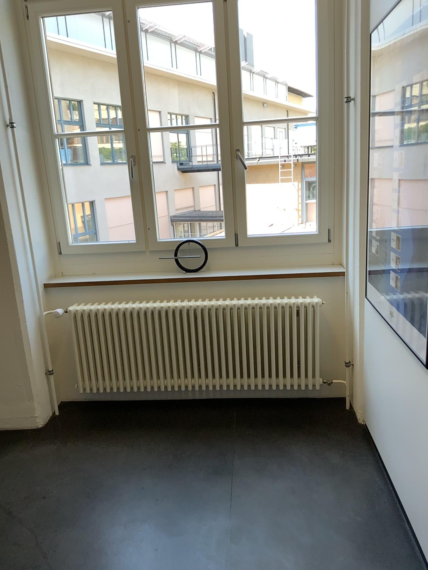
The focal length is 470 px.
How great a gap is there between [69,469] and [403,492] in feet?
5.55

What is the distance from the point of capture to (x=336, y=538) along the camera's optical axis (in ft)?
6.57

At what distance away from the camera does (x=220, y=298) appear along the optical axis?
3.10 meters

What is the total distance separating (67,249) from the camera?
10.9ft

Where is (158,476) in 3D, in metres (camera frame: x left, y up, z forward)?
(0.29, -1.03, 2.48)

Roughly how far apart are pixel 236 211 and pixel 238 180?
0.20m

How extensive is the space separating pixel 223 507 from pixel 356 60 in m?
2.30

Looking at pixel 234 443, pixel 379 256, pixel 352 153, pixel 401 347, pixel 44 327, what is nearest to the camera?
pixel 401 347

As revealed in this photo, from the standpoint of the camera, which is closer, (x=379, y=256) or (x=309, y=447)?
(x=379, y=256)

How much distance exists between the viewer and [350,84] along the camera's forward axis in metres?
2.52

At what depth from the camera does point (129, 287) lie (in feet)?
10.4

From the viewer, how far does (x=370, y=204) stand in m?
2.45

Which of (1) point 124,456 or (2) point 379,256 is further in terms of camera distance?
(1) point 124,456

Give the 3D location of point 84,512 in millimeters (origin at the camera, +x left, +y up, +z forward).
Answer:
(609, -1109, 2254)

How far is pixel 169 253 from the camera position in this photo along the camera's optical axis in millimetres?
3256

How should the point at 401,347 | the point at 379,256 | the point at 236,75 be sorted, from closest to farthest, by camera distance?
the point at 401,347 < the point at 379,256 < the point at 236,75

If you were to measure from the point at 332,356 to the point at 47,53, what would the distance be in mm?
2684

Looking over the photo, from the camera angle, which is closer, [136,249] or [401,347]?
[401,347]

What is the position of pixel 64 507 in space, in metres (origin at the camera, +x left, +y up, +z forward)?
(0.72, -1.11, 2.29)

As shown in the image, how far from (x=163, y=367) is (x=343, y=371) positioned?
3.90ft

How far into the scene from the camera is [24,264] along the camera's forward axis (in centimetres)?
288

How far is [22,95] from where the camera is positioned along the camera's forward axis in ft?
9.47

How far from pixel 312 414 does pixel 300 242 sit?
1.11 m
